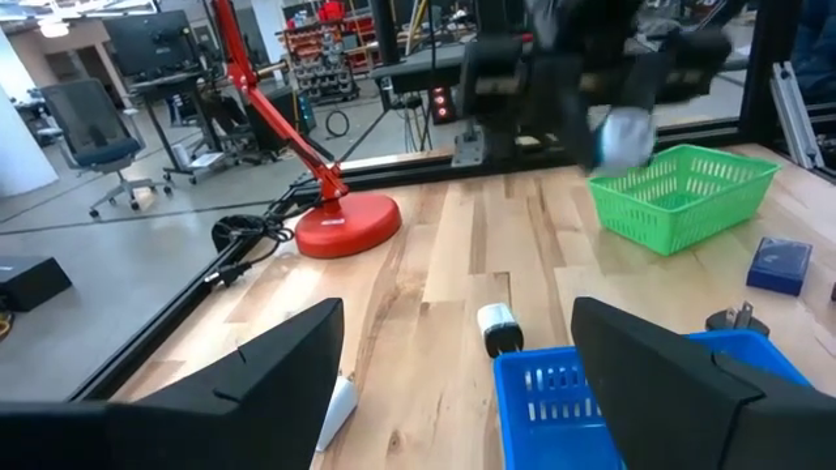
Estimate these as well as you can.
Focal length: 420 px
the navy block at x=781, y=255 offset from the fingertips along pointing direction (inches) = 9.2
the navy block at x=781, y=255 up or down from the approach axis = down
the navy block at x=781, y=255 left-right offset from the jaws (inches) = right: 11.6
